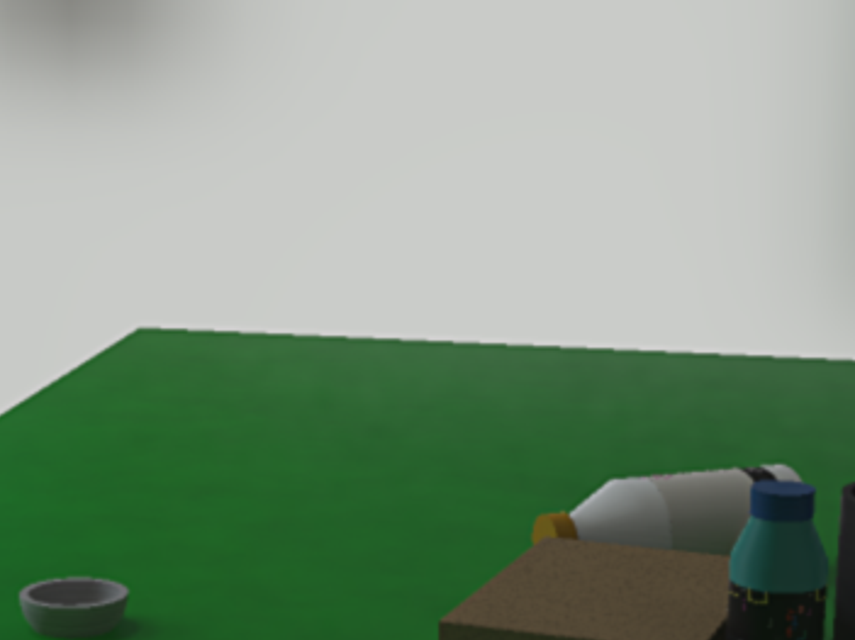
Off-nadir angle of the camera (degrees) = 81
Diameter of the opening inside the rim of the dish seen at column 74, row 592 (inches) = 2
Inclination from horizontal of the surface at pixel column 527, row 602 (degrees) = 0
